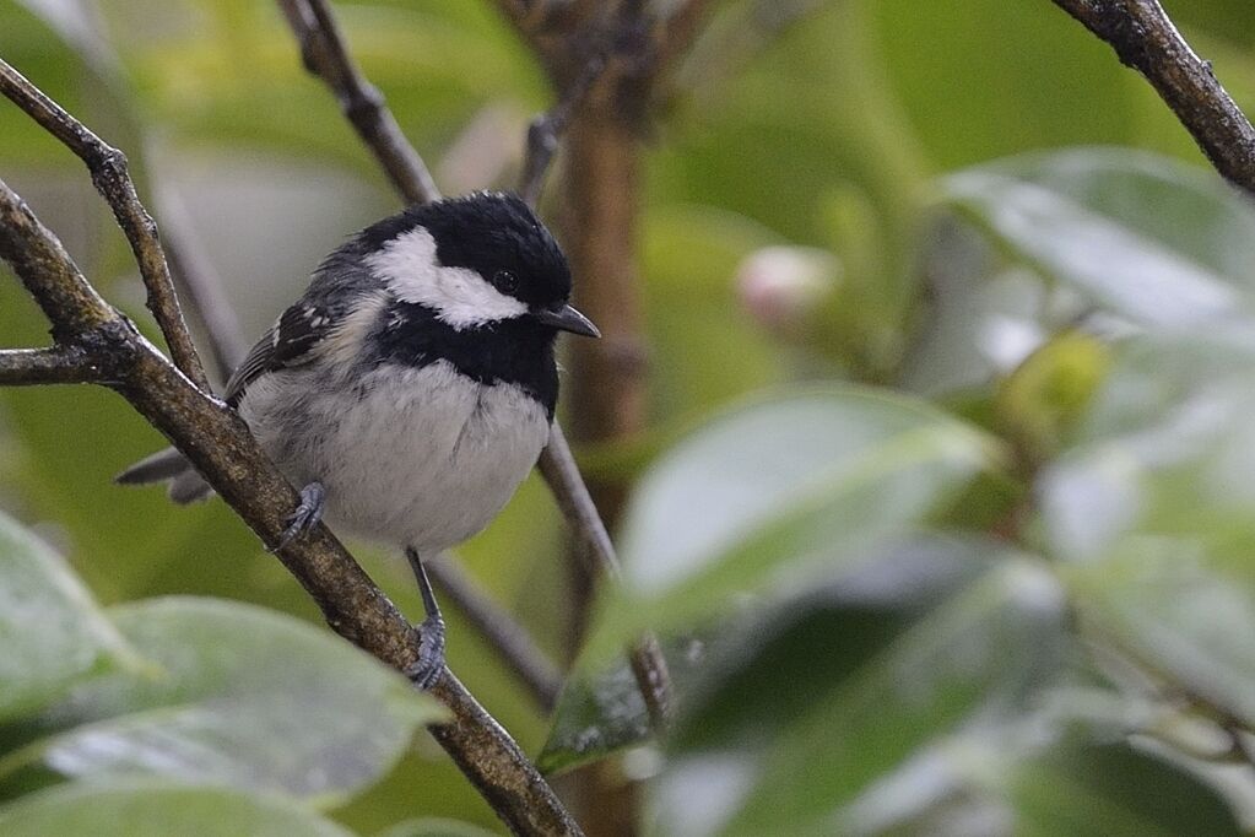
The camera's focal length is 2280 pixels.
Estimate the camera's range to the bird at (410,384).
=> about 35.2 cm
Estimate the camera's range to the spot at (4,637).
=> about 23.9 cm
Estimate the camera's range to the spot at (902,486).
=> about 24.2 cm
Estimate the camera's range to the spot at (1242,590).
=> about 23.7 cm
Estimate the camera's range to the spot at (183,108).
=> about 42.3 cm
